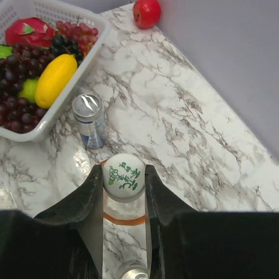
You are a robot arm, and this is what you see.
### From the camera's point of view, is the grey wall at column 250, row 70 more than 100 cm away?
no

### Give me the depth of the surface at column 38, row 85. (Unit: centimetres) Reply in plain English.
From the viewpoint of this photo, the surface at column 38, row 85 is 44 cm away.

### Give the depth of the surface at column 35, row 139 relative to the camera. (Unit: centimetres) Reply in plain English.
The z-distance from the camera to the surface at column 35, row 139 is 45 cm.

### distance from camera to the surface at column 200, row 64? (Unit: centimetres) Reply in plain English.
The z-distance from the camera to the surface at column 200, row 64 is 61 cm.

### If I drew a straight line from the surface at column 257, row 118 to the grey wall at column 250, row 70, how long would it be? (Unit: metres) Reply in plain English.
From the surface at column 257, row 118 to the grey wall at column 250, row 70 it is 0.12 m.

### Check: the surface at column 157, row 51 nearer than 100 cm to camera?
yes

